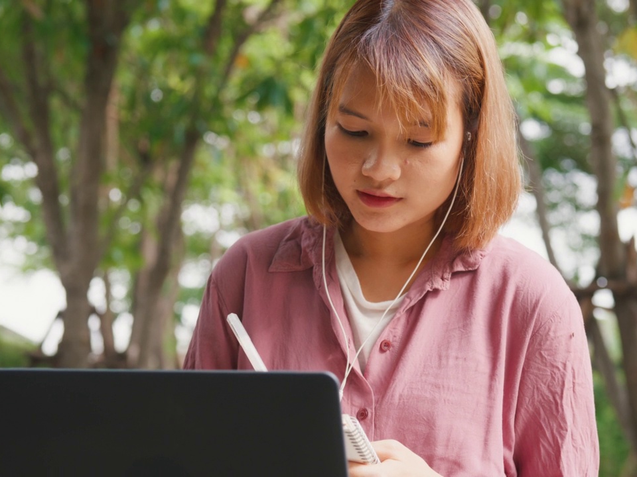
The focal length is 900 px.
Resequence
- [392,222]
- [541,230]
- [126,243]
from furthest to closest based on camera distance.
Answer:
1. [126,243]
2. [541,230]
3. [392,222]

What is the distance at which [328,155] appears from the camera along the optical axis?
4.31 feet

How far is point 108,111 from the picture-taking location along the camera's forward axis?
176 inches

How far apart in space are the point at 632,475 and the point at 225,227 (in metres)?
3.99

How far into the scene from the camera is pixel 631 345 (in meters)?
2.77

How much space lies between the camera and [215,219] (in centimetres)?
682

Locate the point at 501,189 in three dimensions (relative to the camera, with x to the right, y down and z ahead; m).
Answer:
(0.28, -0.08, 1.38)

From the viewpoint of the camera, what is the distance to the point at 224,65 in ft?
12.8

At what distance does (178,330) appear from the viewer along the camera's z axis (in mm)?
8055

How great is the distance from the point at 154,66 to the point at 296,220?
3526 millimetres

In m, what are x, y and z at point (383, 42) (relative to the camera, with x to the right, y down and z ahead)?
(0.09, -0.27, 1.25)

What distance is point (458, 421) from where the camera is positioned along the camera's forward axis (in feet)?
4.11

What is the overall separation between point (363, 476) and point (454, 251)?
0.45m

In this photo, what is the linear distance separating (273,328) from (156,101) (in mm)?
3123

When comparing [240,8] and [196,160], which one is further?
[196,160]

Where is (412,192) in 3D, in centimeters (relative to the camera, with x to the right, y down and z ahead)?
(13, -7, 127)

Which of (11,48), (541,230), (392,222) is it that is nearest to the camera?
(392,222)

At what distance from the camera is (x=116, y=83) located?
4.70 meters

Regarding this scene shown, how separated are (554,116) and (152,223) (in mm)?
3678

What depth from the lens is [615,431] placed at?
20.7 ft

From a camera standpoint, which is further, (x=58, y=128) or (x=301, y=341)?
(x=58, y=128)

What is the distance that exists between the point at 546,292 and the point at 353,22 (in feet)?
1.61

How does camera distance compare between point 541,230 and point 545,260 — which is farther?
point 541,230
